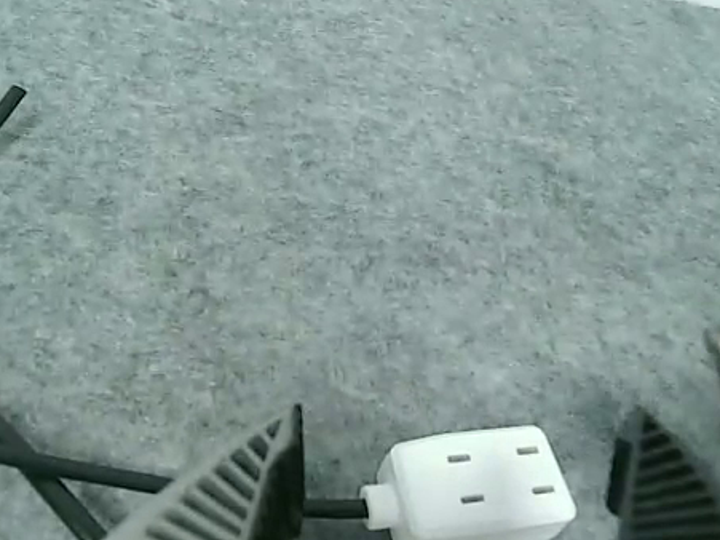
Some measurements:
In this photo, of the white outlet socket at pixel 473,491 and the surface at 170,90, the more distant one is the surface at 170,90.
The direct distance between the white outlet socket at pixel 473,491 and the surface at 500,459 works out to 1.3 centimeters.
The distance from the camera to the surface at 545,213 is 30.4 centimeters.
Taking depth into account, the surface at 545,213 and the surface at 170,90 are 16.1 centimeters apart.
